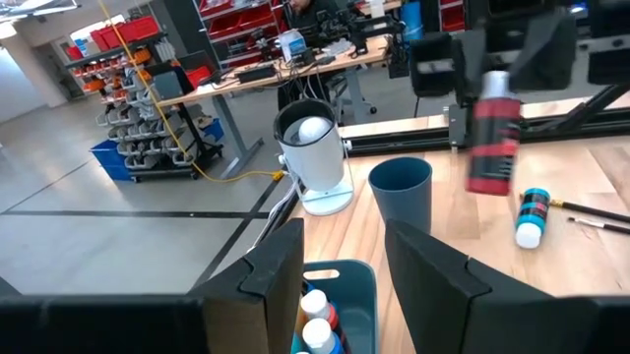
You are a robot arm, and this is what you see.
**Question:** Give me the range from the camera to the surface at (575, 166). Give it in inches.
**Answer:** 20.6 in

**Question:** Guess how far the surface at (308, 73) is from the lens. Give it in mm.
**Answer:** 2009 mm

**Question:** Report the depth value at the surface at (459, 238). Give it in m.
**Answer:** 0.467 m

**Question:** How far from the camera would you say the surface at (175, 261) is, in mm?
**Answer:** 1995 mm

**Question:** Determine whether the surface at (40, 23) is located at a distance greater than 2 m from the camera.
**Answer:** yes

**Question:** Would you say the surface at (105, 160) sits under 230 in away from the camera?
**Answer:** yes

